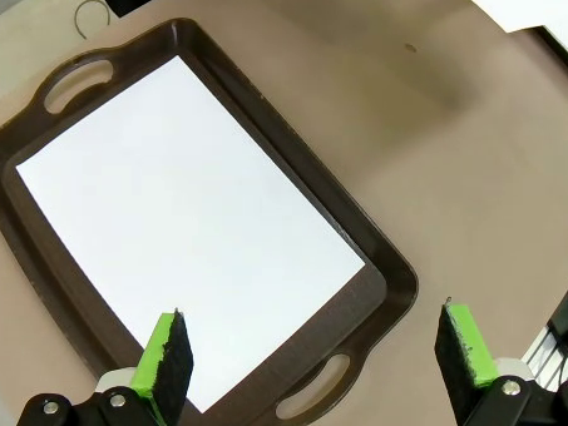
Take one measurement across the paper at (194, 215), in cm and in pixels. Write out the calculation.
Real size ~ 20.8 cm
Edges: (103, 296), (264, 154)
Apparent size = sqrt((264 - 103)**2 + (296 - 154)**2) = 215 px
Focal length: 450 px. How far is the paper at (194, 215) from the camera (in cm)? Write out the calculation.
Distance = focal length * real size / apparent size = 450 * 20.8 / 215 = 43.5 cm
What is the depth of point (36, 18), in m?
1.377
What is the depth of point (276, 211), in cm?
43.8
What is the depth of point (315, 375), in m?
0.396
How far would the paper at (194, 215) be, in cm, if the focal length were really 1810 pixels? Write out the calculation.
Distance = focal length * real size / apparent size = 1810 * 20.8 / 215 = 175.1 cm
